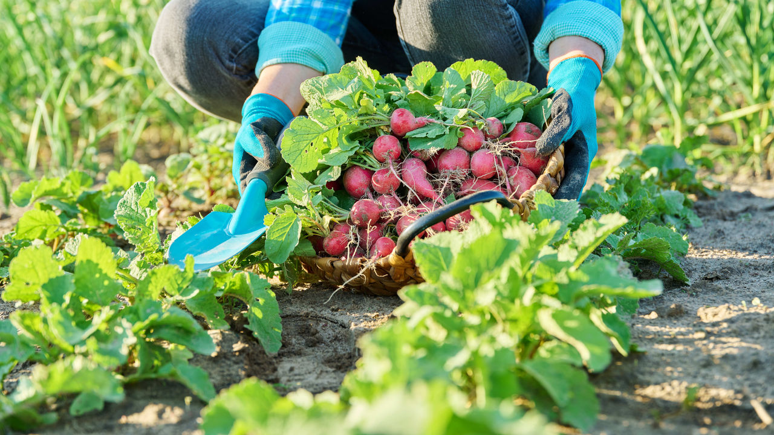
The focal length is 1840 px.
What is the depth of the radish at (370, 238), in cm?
197.2
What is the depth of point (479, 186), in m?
1.97
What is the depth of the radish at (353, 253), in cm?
196.4
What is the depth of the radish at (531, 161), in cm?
199.2
